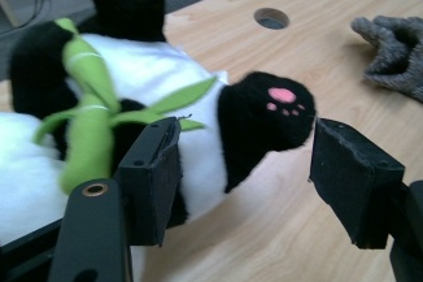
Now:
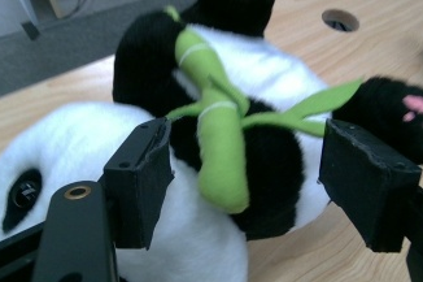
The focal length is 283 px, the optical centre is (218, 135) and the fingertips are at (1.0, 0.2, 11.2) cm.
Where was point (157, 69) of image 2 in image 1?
[47, 78]
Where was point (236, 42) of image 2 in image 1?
[132, 48]
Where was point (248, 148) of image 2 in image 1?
[116, 145]
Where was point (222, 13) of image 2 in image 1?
[115, 22]
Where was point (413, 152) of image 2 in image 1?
[281, 138]
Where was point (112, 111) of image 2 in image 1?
out of view
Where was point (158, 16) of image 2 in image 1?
[45, 28]
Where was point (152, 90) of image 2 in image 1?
[42, 98]
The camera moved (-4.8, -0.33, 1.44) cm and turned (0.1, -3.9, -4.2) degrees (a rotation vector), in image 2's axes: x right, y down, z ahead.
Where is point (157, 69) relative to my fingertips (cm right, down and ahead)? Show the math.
Match in image 1: (47, 78)
Lens distortion: small
Corrected for the turn = (47, 78) rotated by (-0.1, 3.9, 4.2) degrees = (77, 69)
Parallax in x = 77 - 157 = -80 px
Pixels from centre = 77 - 218 = -141 px
Depth = (focal length * move right - pixels from centre * move ahead) / parallax = (283 * (-4.8) - (-141) * 1.44) / (-80) = (-1358.4 - (-203.04)) / (-80) = -1155.36 / (-80) = 14.4 cm
Right of the camera = (x - centre x) * depth / focal length = (157 - 218) * 14.4 / 283 = -3.1 cm
Down from the camera = (y - centre y) * depth / focal length = (69 - 135) * 14.4 / 283 = -3.4 cm
From the fingertips = (right, down, depth) - fingertips = (-3.1, -3.4, 14.4) - (1.0, 0.2, 11.2) = (-4.1, -3.6, 3.2) cm
Between the fingers? no
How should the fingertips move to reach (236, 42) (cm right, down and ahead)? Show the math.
Match in image 1: (132, 48)
Lens distortion: small
Corrected for the turn = (132, 48) rotated by (-0.1, 3.9, 4.2) degrees = (159, 45)
Parallax in x = 159 - 236 = -77 px
Pixels from centre = 159 - 218 = -59 px
Depth = (focal length * move right - pixels from centre * move ahead) / parallax = (283 * (-4.8) - (-59) * 1.44) / (-77) = (-1358.4 - (-84.96)) / (-77) = -1273.44 / (-77) = 16.5 cm
Right of the camera = (x - centre x) * depth / focal length = (236 - 218) * 16.5 / 283 = 1.0 cm
Down from the camera = (y - centre y) * depth / focal length = (42 - 135) * 16.5 / 283 = -5.4 cm
From the fingertips = (right, down, depth) - fingertips = (1.0, -5.4, 16.5) - (1.0, 0.2, 11.2) = (0.0, -5.6, 5.3) cm
Between the fingers? no
